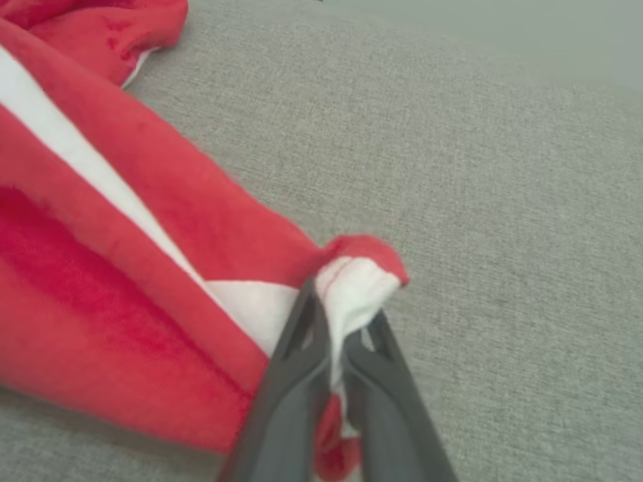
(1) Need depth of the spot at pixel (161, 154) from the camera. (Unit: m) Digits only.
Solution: 0.136
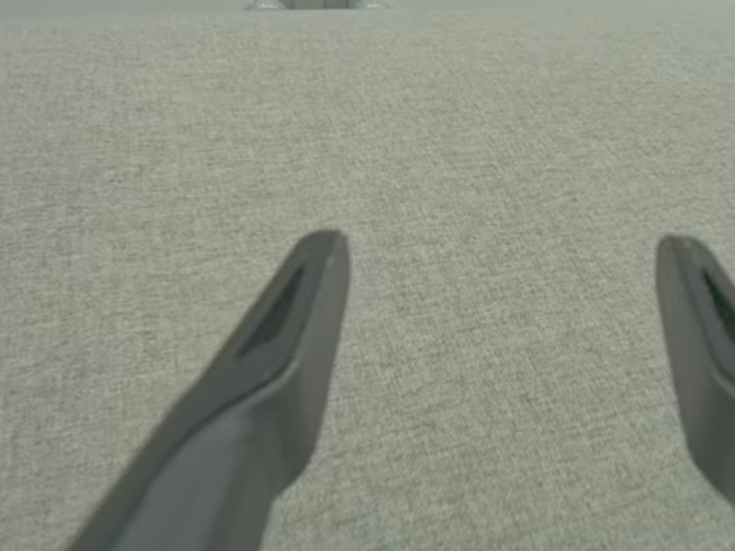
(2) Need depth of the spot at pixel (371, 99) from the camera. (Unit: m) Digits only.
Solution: 0.282
